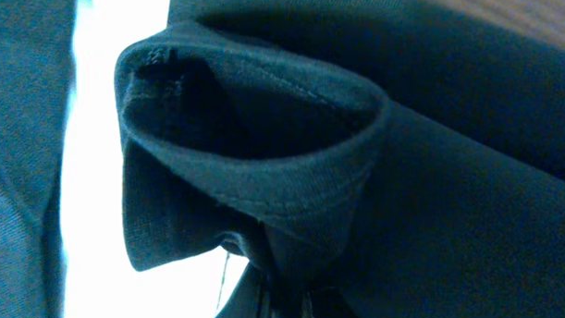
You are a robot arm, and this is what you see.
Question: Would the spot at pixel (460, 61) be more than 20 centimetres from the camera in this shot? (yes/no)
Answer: No

